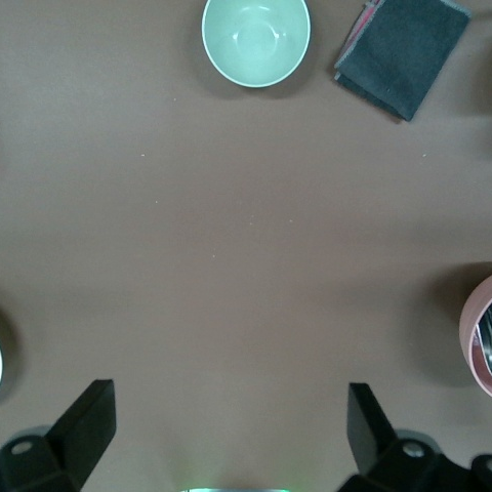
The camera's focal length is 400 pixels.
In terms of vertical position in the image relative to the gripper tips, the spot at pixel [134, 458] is further down.
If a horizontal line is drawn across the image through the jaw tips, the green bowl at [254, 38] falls above it.
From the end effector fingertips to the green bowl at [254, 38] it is 43.1 centimetres.
